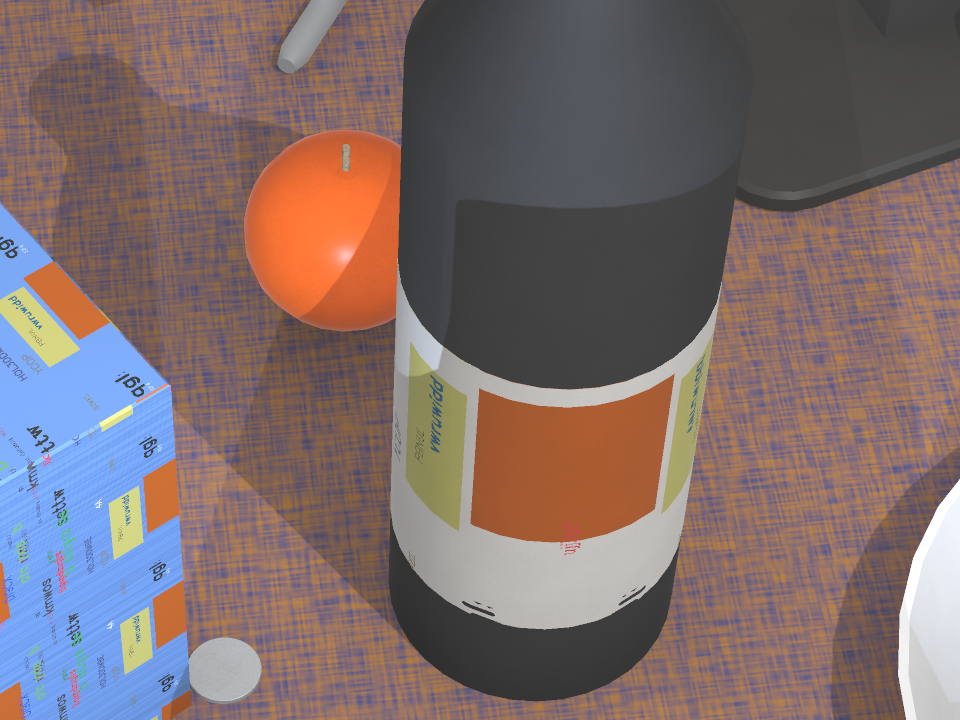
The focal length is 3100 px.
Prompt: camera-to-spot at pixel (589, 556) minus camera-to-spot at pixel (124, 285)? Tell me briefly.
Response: That's about -15.1 centimetres.

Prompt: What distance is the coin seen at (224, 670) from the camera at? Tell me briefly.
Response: Estimated at 93.4 centimetres.

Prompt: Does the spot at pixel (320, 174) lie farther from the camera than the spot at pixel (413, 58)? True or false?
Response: true

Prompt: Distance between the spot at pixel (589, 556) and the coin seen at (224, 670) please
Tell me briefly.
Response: Around 12.8 centimetres.

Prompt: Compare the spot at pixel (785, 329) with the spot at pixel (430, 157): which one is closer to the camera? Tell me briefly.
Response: Looks like the spot at pixel (430, 157).

